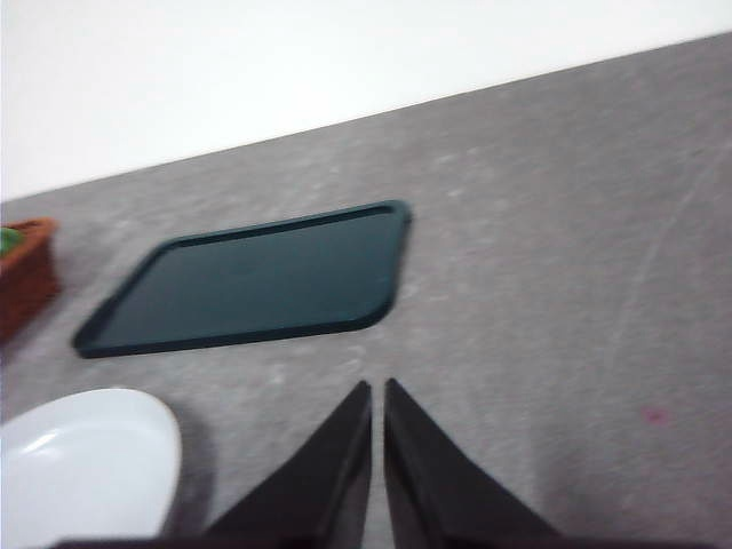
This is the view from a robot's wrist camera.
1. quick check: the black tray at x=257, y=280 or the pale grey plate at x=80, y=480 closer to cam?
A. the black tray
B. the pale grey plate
B. the pale grey plate
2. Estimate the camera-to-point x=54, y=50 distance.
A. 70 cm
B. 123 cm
A. 70 cm
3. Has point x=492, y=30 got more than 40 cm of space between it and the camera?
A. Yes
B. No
A. Yes
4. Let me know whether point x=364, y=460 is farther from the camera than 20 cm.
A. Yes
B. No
B. No
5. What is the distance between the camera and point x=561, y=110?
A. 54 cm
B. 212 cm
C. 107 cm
A. 54 cm
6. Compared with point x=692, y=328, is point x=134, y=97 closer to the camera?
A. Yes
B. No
B. No
